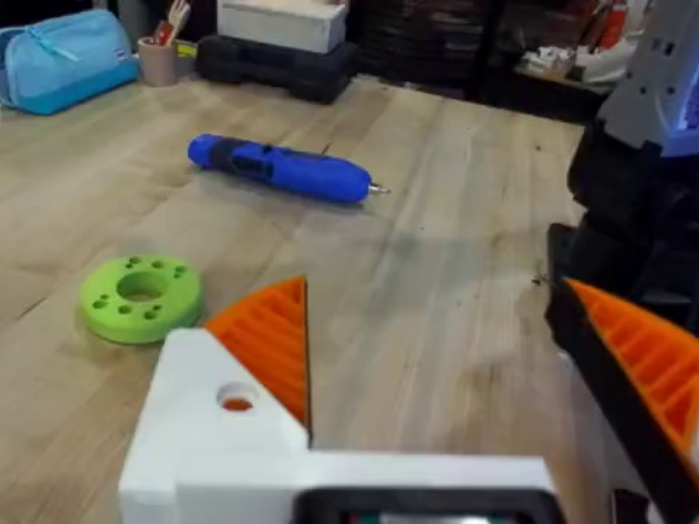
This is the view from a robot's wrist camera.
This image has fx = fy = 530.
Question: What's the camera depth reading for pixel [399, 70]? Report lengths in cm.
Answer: 180.1 cm

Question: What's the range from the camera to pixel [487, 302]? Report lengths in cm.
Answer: 48.2 cm

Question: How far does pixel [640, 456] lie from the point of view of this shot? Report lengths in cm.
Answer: 12.6 cm

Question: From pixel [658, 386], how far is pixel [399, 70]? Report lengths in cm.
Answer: 180.4 cm

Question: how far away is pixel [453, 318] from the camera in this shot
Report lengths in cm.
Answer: 45.5 cm

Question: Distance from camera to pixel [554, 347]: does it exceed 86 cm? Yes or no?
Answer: No

